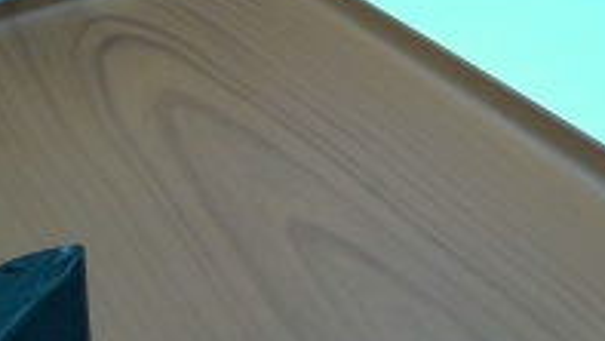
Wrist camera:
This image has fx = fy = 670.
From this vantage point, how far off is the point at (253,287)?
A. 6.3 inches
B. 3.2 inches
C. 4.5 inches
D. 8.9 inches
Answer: D
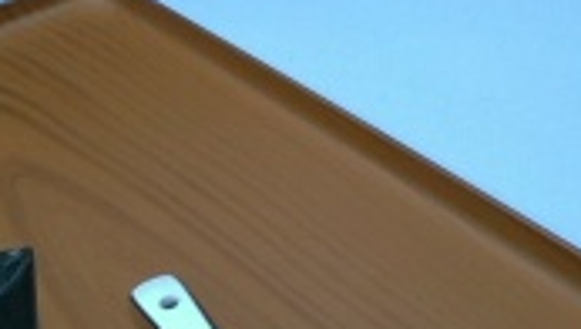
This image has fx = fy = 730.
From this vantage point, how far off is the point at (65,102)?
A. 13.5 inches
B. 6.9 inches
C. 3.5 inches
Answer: A
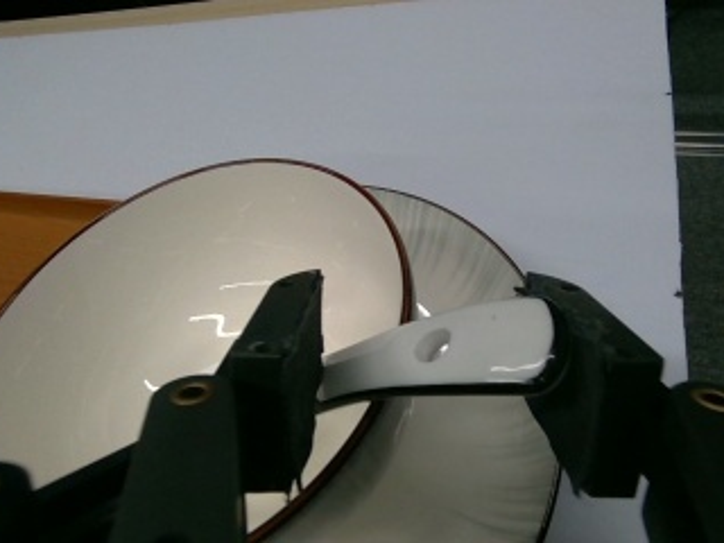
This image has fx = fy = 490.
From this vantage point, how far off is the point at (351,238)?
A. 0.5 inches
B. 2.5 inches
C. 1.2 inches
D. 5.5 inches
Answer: D
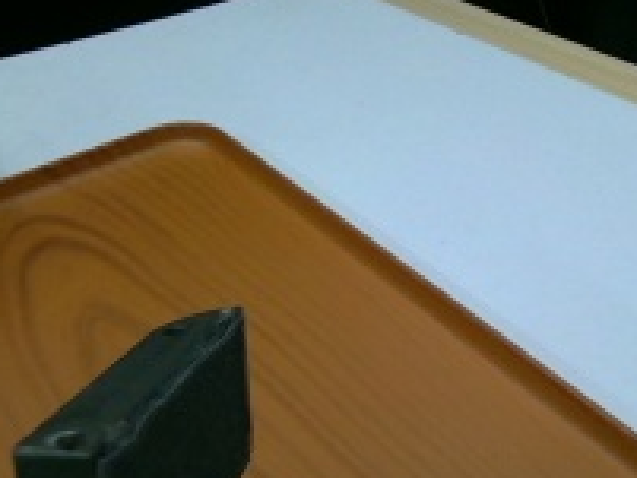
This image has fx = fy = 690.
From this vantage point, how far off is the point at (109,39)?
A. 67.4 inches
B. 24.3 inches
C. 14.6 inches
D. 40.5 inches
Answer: B
